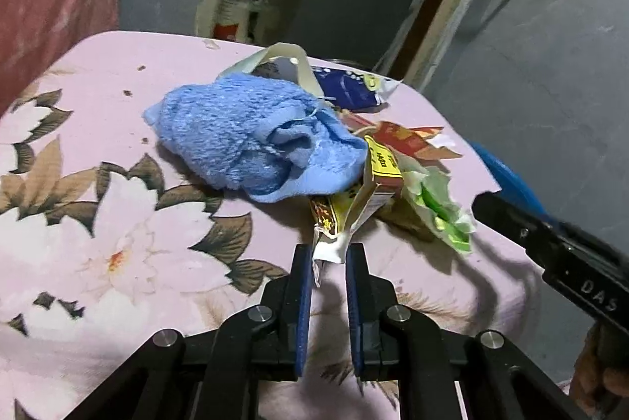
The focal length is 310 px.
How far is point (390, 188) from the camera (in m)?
0.129
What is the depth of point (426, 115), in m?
0.359
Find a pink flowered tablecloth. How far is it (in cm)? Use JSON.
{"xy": [73, 218], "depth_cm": 11.1}
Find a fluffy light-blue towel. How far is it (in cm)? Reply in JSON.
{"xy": [254, 138], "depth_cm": 14.1}
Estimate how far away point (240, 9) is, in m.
1.424
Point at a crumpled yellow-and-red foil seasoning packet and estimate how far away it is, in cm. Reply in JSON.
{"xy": [364, 198], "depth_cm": 13.5}
